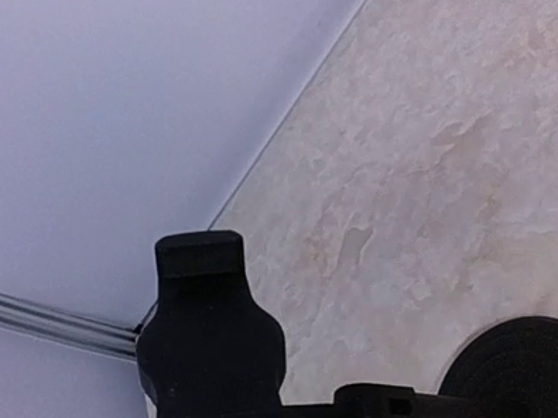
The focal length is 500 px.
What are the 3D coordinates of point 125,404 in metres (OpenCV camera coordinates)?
(-0.198, 0.258, 0.598)

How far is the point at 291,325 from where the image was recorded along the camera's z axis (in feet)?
1.36

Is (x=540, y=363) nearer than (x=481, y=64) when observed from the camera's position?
Yes

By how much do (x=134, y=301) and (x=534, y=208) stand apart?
1.752ft

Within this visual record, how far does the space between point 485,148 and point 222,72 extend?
0.30m

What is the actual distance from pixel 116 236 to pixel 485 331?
45.1cm

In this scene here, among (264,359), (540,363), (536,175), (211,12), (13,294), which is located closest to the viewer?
(264,359)

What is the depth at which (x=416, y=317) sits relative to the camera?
321 millimetres

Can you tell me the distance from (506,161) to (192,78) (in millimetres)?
332

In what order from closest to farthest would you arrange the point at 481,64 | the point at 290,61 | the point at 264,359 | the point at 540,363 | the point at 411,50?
the point at 264,359
the point at 540,363
the point at 481,64
the point at 411,50
the point at 290,61

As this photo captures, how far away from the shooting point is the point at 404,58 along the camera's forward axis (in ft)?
1.36

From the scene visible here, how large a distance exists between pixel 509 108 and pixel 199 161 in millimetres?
357

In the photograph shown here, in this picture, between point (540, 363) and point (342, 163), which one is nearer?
point (540, 363)

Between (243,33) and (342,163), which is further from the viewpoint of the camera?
(243,33)

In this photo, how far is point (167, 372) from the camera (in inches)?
4.27

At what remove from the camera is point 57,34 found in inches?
17.08

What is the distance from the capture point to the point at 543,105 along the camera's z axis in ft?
0.96

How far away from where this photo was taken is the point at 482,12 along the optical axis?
35.7 cm

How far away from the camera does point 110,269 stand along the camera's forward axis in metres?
0.61

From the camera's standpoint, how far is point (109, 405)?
1.904ft

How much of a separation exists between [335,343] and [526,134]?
203 millimetres

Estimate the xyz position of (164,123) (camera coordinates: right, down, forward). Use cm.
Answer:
(-12.3, -9.3, 52.8)

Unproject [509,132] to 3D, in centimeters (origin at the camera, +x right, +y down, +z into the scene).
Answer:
(15.5, -5.1, 30.8)
